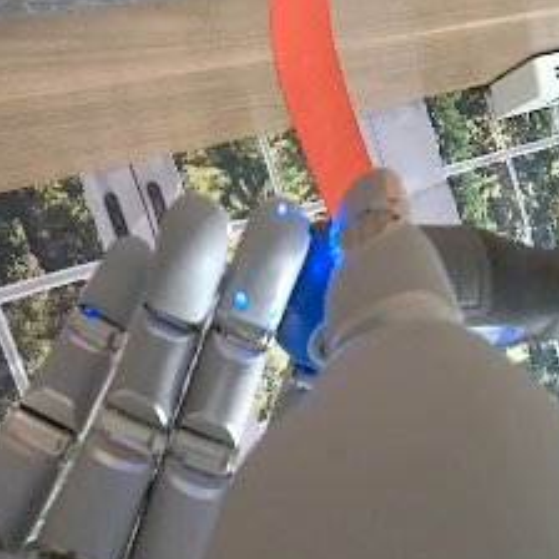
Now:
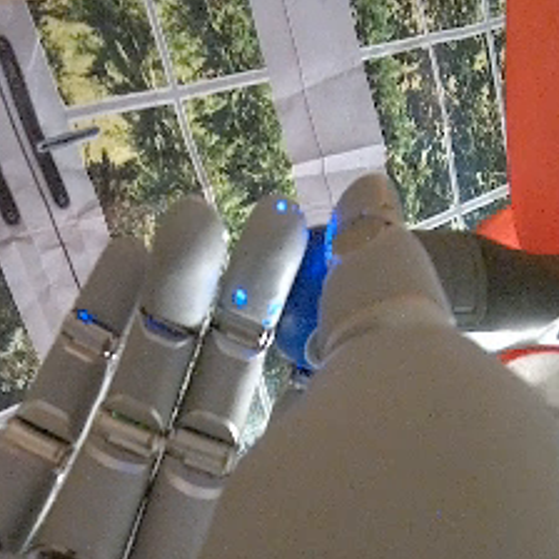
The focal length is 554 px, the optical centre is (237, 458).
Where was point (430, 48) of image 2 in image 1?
[508, 161]
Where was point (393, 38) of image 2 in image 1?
[473, 156]
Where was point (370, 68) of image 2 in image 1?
[453, 182]
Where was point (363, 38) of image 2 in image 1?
[446, 158]
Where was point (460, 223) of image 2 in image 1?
hidden
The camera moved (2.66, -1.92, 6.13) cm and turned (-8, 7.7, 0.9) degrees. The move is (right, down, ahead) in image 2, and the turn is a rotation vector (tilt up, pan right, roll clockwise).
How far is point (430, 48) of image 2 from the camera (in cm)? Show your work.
Same point in image 1: (508, 161)
Lens distortion: small, but non-square pixels can throw off triangulation
Depth by eye ≈ 71.3 cm
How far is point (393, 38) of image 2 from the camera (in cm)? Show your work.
Same point in image 1: (473, 156)
Lens distortion: small, but non-square pixels can throw off triangulation
Depth by eye ≈ 68.0 cm
